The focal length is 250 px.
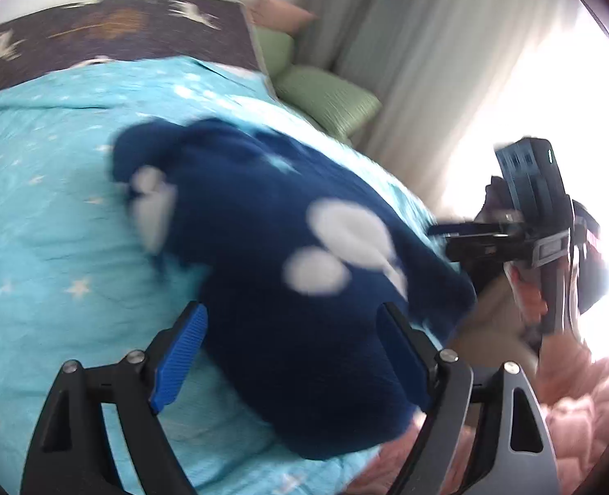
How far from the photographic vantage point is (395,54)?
864 millimetres

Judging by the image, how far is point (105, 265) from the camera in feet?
0.483

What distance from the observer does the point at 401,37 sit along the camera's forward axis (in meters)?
0.796

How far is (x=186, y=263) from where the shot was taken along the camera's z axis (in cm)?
14.3

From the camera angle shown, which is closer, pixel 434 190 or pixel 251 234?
pixel 251 234

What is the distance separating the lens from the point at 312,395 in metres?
0.107

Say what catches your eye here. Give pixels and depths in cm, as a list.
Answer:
- garment (285,276): 12.6 cm

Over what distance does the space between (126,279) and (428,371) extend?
19.0 cm

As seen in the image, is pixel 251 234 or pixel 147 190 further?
pixel 147 190

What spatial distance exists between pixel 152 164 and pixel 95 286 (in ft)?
0.358

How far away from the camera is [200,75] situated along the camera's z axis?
2.318ft

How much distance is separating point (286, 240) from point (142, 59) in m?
0.949

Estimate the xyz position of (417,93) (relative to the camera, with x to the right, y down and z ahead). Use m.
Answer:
(0.526, -0.696, 0.906)

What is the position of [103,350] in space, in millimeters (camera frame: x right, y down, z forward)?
(-123, 66, 109)

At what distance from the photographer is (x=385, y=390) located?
100 millimetres

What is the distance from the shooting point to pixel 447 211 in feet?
3.419

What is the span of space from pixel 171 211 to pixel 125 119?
32.2cm

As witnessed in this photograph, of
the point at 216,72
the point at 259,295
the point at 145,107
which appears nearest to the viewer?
the point at 259,295
